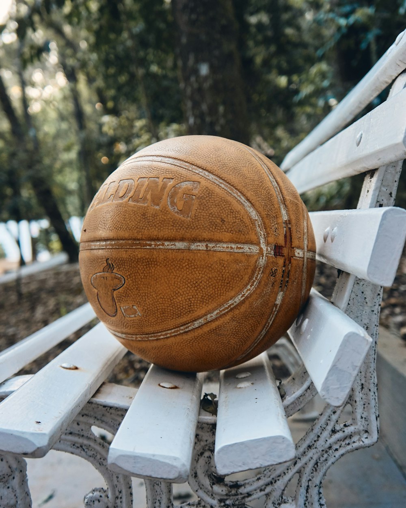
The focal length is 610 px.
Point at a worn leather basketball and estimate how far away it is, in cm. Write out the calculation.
Pixel: (197, 253)
Edge pixels: (142, 357), (251, 150)
Apparent size = √((251 − 142)² + (357 − 150)²) = 234 px
True size ≈ 23.8 cm
Distance = focal length × true size ÷ apparent size = 610 × 23.8 ÷ 234 = 62.0 cm
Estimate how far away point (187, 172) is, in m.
0.62
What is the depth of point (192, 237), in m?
0.60
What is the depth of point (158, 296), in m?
0.61
